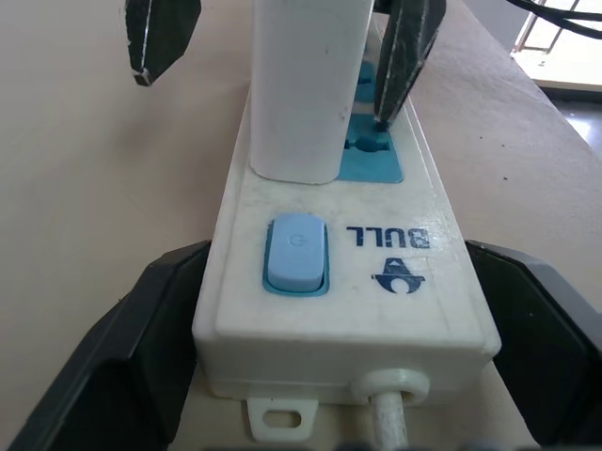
Prompt: How far from the power strip located at column 395, row 283 is the surface at column 324, row 292?
Response: 0.015 metres

Prompt: Estimate the distance that separates the surface at column 487, row 211 and the surface at column 456, row 140.
Response: 0.045 metres

Prompt: Compute the depth of the power strip located at column 395, row 283 in camera coordinates.
Response: 0.074 metres

Prompt: Say the depth of the surface at column 277, row 147.
Response: 0.089 metres

Prompt: The surface at column 359, row 276 — depth?
Response: 0.075 metres

Prompt: Could you tell me how far apart the surface at column 310, row 19 and the surface at column 381, row 270 really are?
Response: 0.051 metres

Prompt: Length of the straight line joining the surface at column 359, row 276 and the surface at column 277, row 147?
Response: 0.037 metres

Prompt: Let me know the depth of the surface at column 487, row 211.
Response: 0.134 metres

